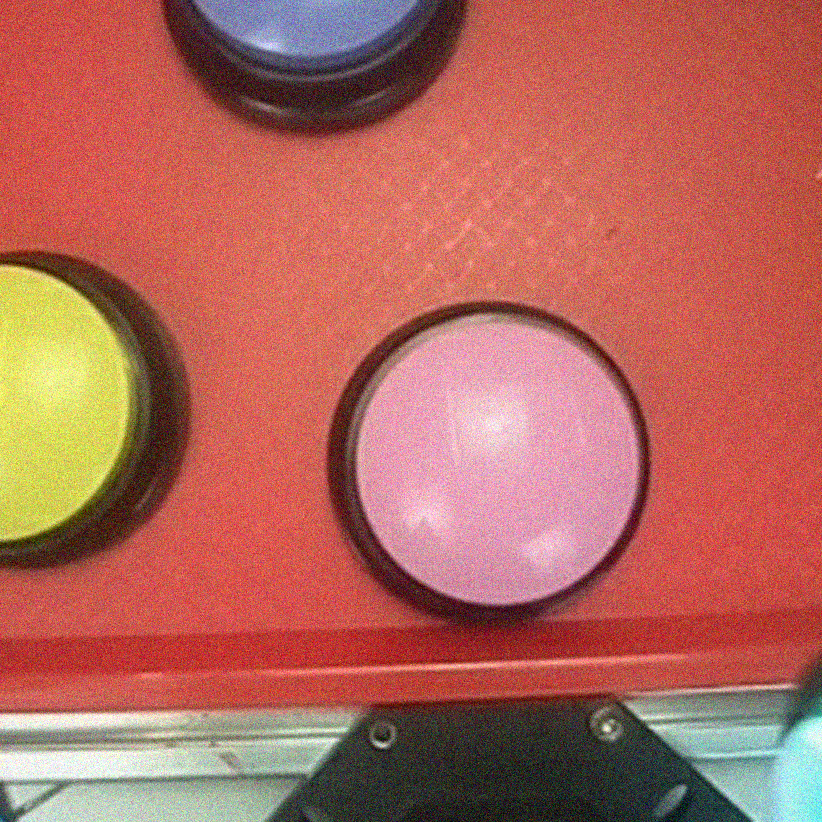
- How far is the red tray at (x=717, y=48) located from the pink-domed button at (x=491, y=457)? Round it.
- Somewhere around 15 cm.
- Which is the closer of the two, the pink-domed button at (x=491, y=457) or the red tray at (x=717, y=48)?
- the pink-domed button
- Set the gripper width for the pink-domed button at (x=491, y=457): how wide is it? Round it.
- roughly 8 cm
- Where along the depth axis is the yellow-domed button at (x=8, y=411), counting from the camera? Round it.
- About 26 cm.
